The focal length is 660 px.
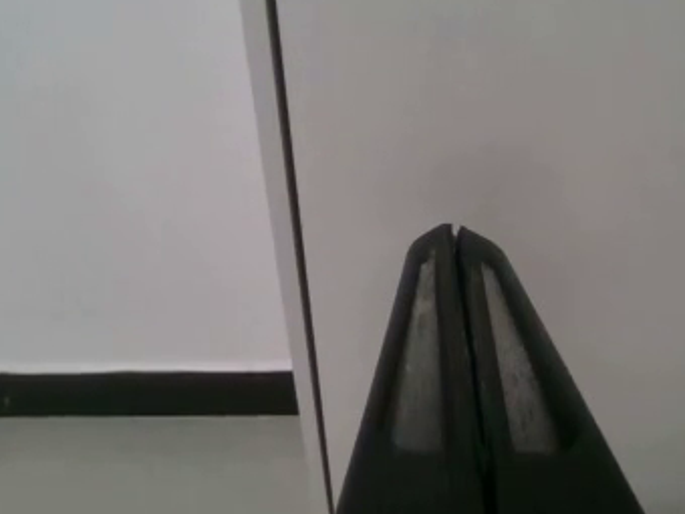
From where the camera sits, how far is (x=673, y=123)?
0.872ft

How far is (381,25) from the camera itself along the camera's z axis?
9.67 inches

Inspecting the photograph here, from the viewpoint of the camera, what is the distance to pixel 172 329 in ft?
2.490

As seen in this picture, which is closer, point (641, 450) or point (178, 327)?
point (641, 450)

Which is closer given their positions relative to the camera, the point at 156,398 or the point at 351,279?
the point at 351,279

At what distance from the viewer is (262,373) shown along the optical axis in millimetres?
783

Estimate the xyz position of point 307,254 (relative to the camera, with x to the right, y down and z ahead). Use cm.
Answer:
(-1.5, -0.1, 31.0)

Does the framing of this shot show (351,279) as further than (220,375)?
No

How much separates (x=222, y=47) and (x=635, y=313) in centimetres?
39.5

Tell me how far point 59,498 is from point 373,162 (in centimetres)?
66.7

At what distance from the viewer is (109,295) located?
2.408 ft

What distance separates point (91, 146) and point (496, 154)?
1.510 feet

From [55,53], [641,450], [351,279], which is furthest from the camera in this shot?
[55,53]

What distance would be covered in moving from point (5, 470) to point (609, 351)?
729mm

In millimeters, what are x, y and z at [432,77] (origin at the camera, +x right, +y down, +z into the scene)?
(35, -69, 258)

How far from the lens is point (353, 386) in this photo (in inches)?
14.41

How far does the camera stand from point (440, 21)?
244 mm

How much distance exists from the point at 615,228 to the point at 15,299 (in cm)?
65.7

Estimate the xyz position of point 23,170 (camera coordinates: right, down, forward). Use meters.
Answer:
(-0.295, -0.080, 0.650)

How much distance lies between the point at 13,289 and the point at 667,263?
2.182 feet

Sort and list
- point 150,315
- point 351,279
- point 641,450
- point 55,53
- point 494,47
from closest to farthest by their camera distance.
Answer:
point 494,47
point 351,279
point 641,450
point 55,53
point 150,315

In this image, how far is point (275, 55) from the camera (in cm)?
25.4

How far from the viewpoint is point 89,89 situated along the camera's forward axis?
0.595m
